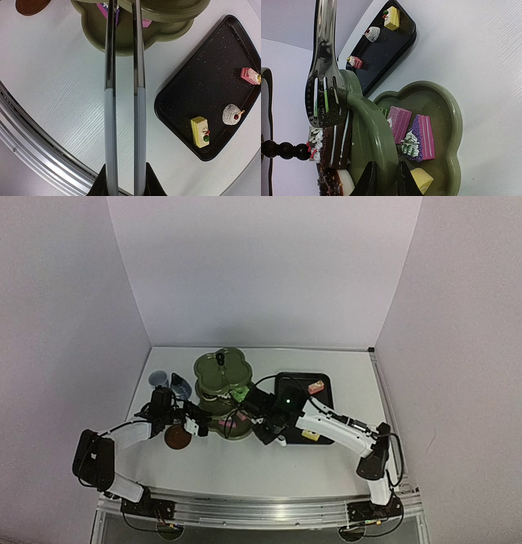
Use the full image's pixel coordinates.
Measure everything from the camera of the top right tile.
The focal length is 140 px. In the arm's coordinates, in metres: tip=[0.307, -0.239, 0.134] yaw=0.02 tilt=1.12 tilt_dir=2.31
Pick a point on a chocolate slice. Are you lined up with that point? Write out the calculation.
Chocolate slice: at (336, 143)
Going straight down, the gripper lands at: (462, 149)
Offset right in the picture ≈ -0.053 m
Offset up in the picture ≈ 0.016 m
Picture right, in the arm's axes = (cos(yaw), sin(yaw)) = (cos(0.02), sin(0.02)) = (1.000, 0.020)
Picture up, in the arm's axes = (-sin(yaw), cos(yaw)) = (-0.020, 1.000)
Move = offset right × picture right + offset up × picture up = -0.053 × (1.000, 0.020) + 0.016 × (-0.020, 1.000) = (-0.053, 0.015) m
New position = tip + move = (0.307, -0.239) + (-0.053, 0.015) = (0.254, -0.224) m
Distance to move = √((-0.053)² + 0.015²) = 0.055 m
Lined up (within 0.02 m)? 0.055 ≥ 0.02, so no
